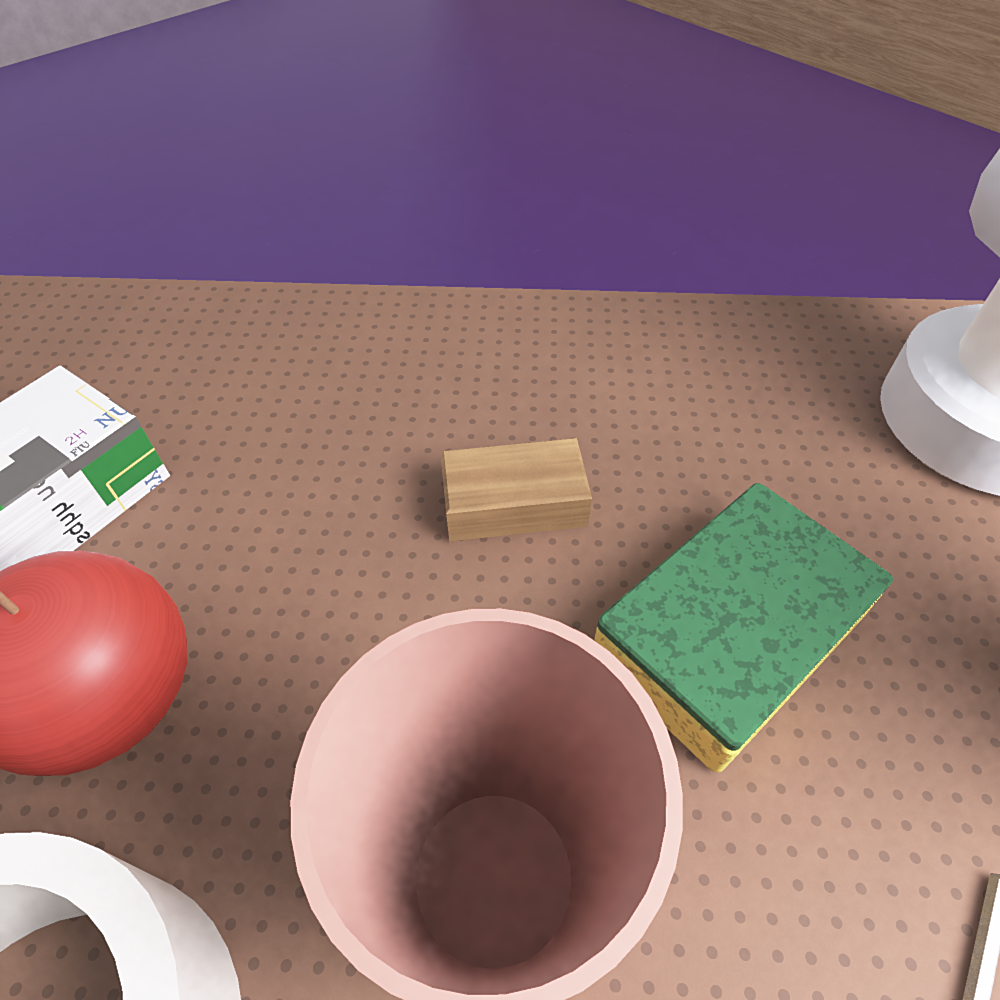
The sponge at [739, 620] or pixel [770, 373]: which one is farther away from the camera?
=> Pixel [770, 373]
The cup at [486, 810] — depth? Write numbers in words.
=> Nine inches
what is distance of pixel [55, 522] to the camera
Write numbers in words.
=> Eleven inches
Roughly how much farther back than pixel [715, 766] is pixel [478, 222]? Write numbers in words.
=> Seventy-two inches
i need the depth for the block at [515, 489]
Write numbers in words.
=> Eleven inches
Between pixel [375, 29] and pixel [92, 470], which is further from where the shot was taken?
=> Pixel [375, 29]
